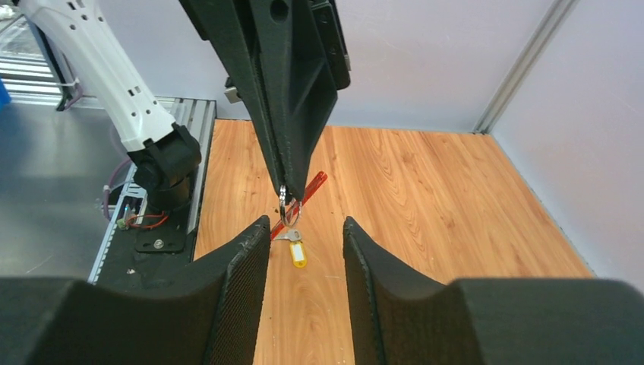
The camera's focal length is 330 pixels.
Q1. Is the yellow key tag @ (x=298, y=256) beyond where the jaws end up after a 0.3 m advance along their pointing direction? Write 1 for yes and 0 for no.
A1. 0

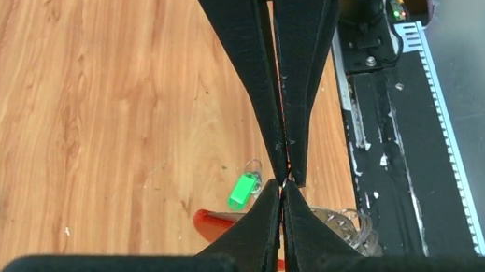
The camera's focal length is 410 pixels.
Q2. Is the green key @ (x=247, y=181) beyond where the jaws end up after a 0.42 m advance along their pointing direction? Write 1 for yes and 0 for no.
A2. 0

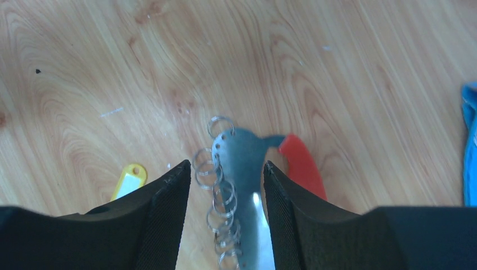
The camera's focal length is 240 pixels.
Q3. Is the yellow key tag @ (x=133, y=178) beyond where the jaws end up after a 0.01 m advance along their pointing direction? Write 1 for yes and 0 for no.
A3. 1

